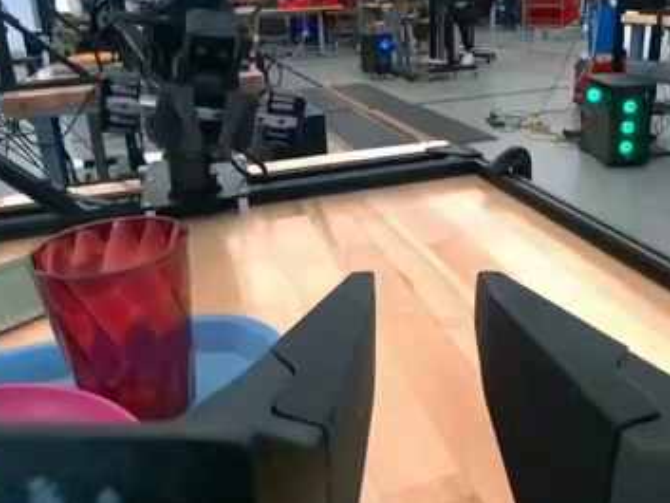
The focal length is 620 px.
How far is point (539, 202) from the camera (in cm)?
68.1
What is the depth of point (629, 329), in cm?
44.2
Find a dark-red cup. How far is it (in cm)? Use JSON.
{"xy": [99, 255], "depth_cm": 37.7}
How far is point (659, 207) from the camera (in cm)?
272.9
